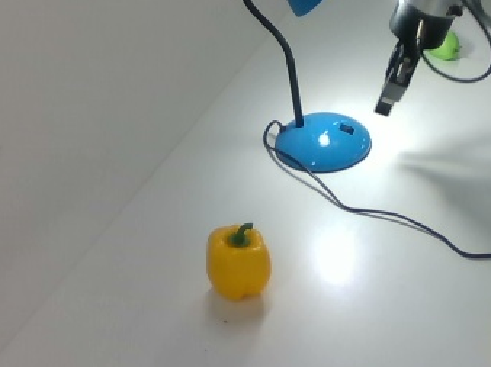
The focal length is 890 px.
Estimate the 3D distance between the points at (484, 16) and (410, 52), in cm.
16.9
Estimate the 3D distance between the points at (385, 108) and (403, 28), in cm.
13.4
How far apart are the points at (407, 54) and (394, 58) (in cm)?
3.3
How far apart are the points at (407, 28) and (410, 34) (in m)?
0.008
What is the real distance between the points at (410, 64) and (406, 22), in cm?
5.5
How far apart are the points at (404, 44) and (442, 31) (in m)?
0.050
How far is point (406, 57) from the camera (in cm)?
112.3
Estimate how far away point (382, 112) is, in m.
1.206
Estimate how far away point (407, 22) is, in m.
1.096
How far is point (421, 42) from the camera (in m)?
1.106
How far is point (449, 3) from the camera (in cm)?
106.2
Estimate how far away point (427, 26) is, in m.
1.090
